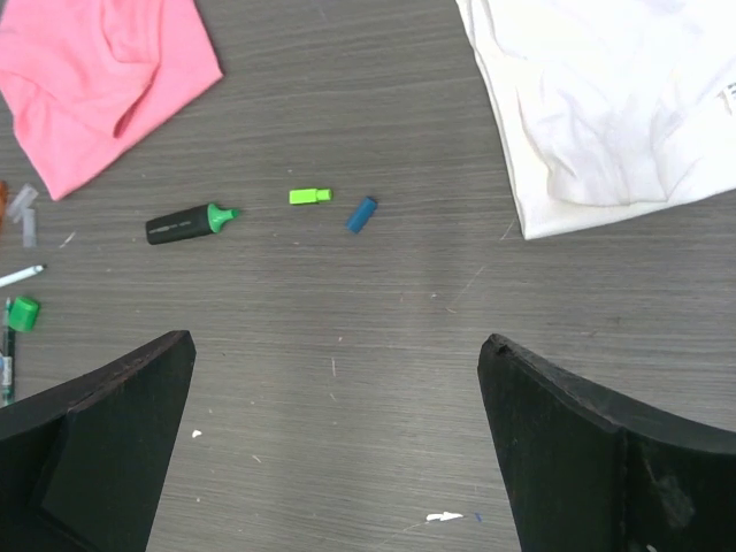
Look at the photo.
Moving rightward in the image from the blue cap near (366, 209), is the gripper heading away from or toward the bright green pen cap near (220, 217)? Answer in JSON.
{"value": "away from"}
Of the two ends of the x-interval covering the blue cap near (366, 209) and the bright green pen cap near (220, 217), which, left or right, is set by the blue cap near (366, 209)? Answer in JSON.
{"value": "right"}
